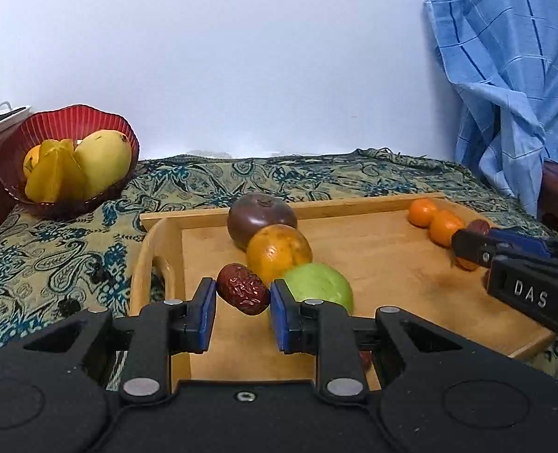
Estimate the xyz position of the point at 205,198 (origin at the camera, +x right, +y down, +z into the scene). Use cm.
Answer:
(-9.5, -3.7, 44.5)

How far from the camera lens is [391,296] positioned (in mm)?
289

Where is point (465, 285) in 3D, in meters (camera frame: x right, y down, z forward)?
(0.183, 0.060, 0.302)

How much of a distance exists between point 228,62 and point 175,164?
232 millimetres

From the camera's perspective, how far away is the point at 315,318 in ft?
0.351

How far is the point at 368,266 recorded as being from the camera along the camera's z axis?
1.064 ft

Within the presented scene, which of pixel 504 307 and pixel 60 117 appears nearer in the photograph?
pixel 504 307

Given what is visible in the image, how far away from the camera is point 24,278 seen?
283 mm

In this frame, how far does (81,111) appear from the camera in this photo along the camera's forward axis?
48.8 cm

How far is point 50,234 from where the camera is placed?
358 millimetres

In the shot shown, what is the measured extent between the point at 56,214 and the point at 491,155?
857 mm

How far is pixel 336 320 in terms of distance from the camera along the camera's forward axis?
0.095 m

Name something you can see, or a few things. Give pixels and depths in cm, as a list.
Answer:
- green apple [322, 286]: 21.8 cm
- dark purple fruit [261, 217]: 31.0 cm
- desk [61, 254]: 31.8 cm
- wrinkled red date [242, 296]: 15.0 cm
- blue checked cloth [521, 63]: 55.1 cm
- red bowl [66, 128]: 48.4 cm

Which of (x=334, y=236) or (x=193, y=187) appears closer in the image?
(x=334, y=236)

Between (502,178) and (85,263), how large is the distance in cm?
76.6

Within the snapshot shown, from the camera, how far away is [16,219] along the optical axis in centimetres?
39.0

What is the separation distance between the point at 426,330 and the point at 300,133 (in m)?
0.672

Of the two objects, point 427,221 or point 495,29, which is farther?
point 495,29
